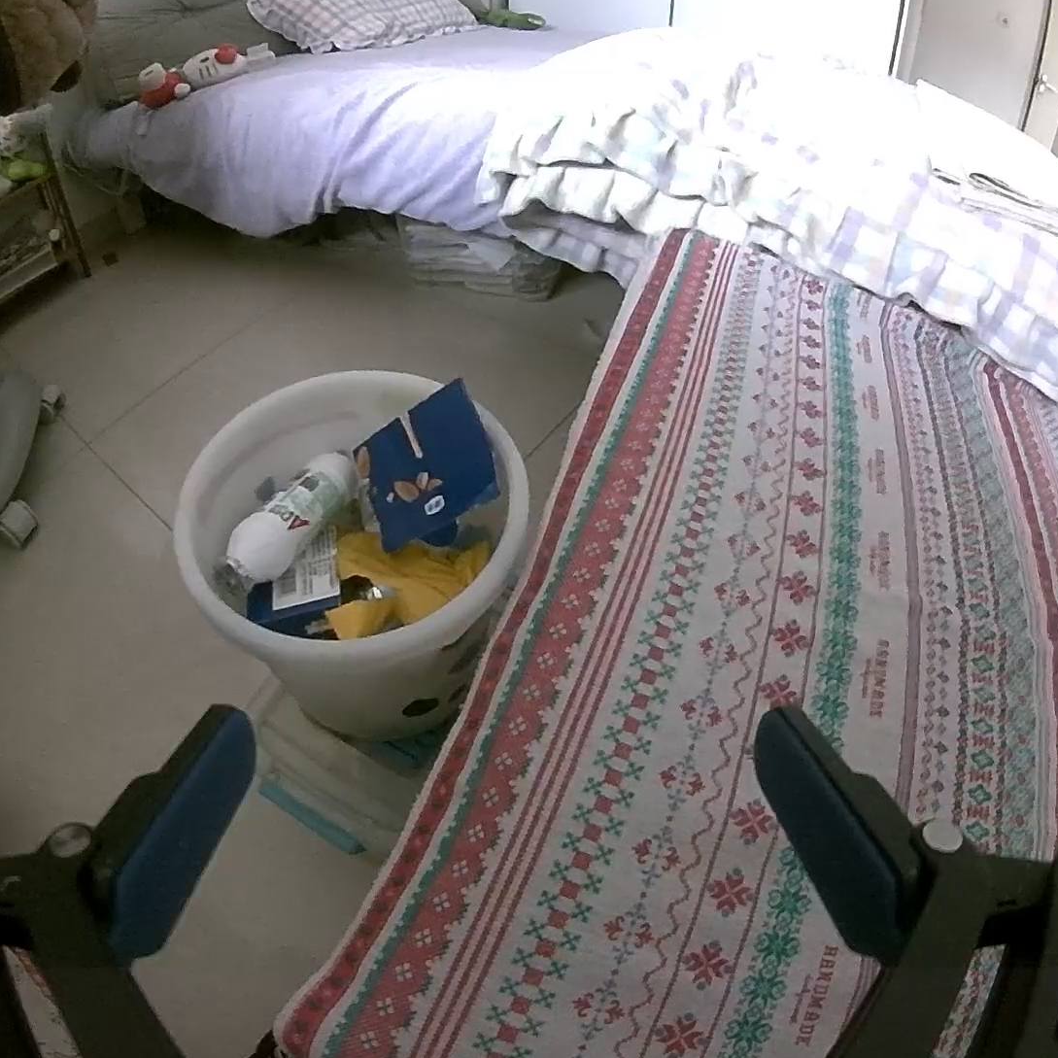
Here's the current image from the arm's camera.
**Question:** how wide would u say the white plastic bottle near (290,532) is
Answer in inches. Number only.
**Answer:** 1.4

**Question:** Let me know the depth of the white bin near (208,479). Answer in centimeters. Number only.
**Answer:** 29.7

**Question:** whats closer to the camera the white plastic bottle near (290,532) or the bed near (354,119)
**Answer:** white plastic bottle

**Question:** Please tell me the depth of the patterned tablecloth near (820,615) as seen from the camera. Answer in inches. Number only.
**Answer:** 9.5

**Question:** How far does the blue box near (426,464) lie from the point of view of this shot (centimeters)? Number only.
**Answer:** 32.1

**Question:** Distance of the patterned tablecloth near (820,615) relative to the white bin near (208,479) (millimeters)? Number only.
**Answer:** 316

